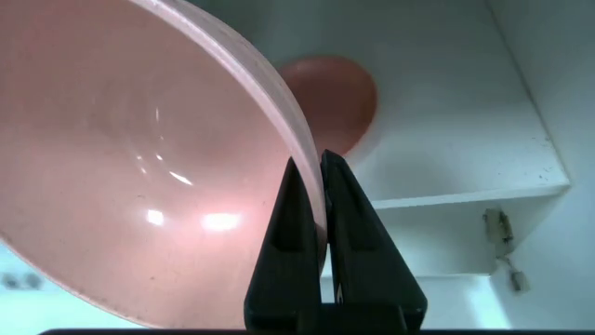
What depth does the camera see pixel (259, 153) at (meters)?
0.138m
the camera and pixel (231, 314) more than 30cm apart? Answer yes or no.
no
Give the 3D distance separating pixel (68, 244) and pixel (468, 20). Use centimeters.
37.7cm
